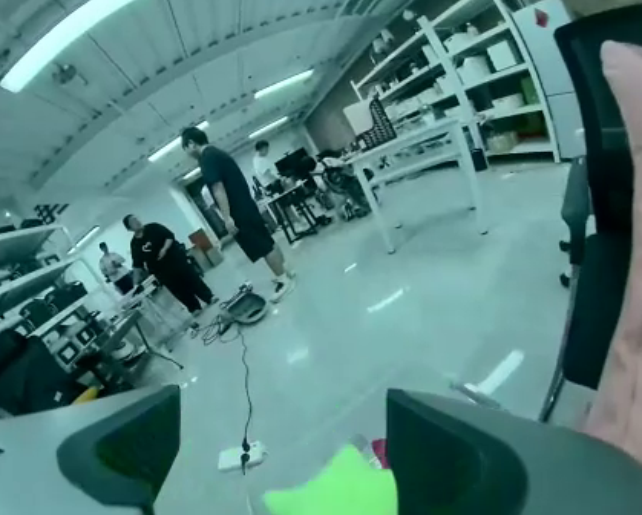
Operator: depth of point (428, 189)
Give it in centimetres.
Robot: 286
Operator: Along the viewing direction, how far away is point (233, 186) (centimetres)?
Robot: 171
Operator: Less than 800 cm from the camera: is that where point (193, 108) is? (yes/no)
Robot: Yes
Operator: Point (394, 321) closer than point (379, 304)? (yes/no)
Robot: Yes
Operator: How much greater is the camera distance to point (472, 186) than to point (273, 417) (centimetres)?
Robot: 47
